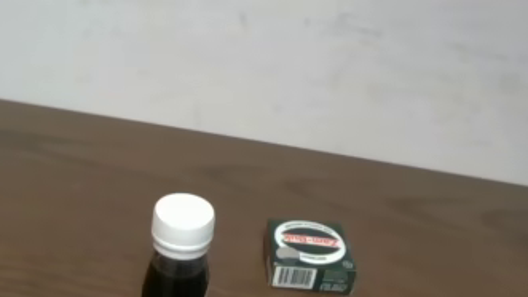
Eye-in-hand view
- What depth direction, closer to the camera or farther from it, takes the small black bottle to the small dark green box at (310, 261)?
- farther
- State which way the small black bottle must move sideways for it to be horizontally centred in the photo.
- right
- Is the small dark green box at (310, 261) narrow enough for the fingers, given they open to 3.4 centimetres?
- no
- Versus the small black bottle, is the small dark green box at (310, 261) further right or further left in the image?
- right
